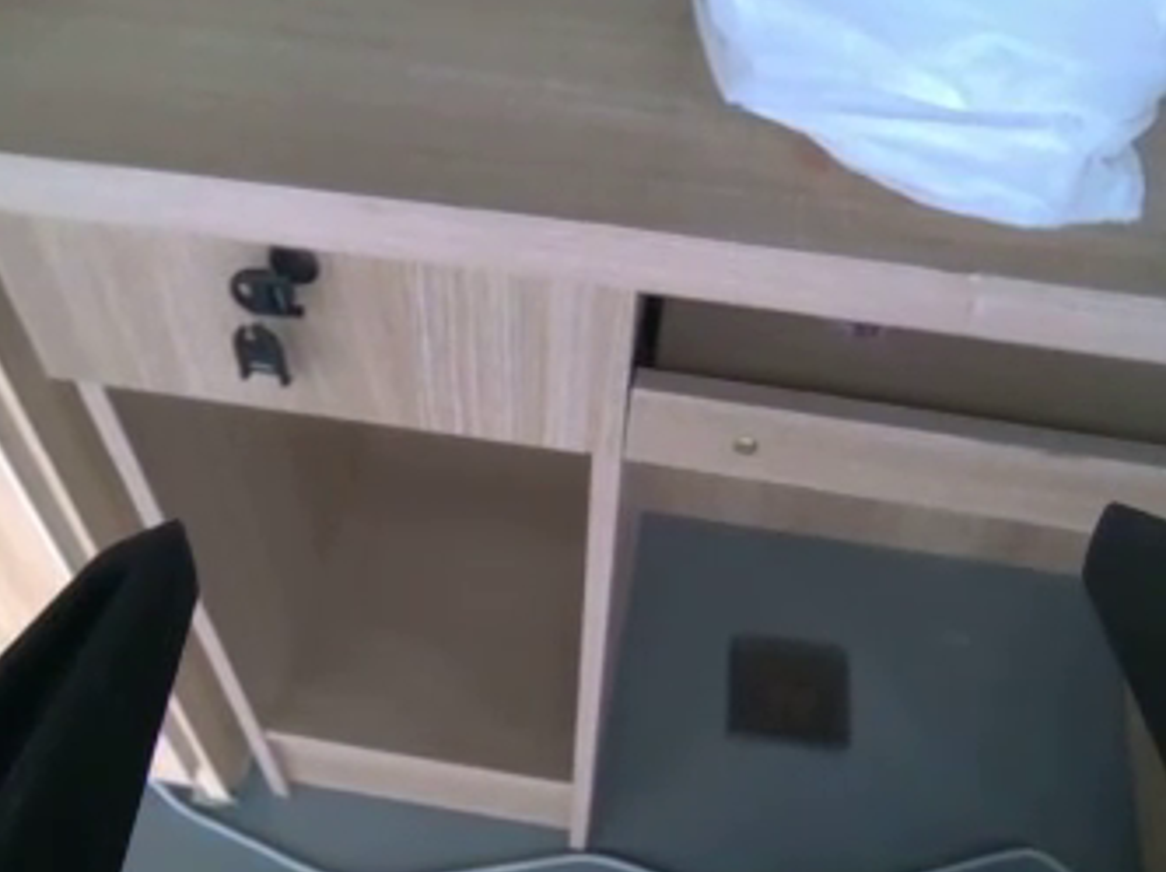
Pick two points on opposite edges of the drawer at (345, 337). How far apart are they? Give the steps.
Real size ≈ 26.6 cm
Endpoints: (12, 295), (624, 373)
Size in the image = √((624 − 12)² + (373 − 295)²) = 617 px
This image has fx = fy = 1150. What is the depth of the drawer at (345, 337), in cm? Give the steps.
Depth = focal length × real size / size in the image = 1150 × 26.6 / 617 = 49.6 cm
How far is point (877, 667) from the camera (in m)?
1.04
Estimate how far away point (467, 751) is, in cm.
87.3
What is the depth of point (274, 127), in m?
0.42
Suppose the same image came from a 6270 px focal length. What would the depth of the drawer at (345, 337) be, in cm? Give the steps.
Depth = focal length × real size / size in the image = 6270 × 26.6 / 617 = 270.3 cm
